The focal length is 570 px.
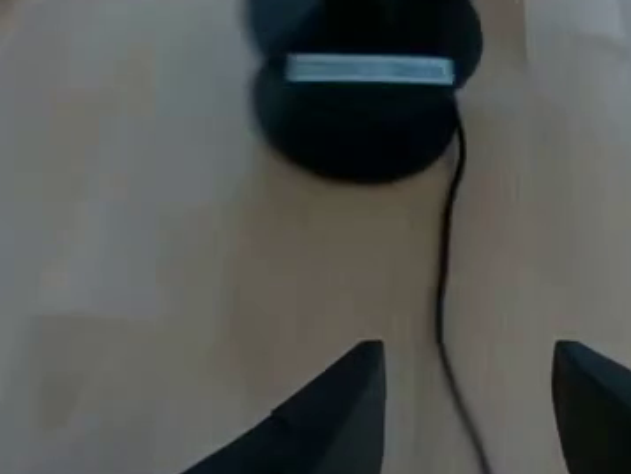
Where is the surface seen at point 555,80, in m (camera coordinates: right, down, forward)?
(0.089, -0.058, 0.204)

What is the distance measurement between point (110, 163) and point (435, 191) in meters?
0.09

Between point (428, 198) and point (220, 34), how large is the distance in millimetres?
92

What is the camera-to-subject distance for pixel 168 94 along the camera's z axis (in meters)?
0.19

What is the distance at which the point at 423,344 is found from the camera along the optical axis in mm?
150

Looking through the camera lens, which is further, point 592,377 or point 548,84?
point 548,84

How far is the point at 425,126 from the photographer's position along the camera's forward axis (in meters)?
0.17

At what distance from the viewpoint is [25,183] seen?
0.17 m

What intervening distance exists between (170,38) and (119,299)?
0.09 m

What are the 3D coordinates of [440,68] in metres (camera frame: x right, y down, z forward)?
(0.034, -0.046, 0.156)

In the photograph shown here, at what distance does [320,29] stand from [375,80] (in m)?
0.02

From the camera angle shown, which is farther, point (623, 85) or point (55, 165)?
point (623, 85)

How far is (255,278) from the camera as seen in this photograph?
0.16 meters

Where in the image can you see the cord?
(442, 283)

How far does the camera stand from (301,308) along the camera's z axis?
0.507 feet

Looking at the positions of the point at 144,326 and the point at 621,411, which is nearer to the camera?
the point at 621,411

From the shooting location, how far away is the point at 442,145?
0.18 metres

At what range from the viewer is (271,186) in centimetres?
17.4
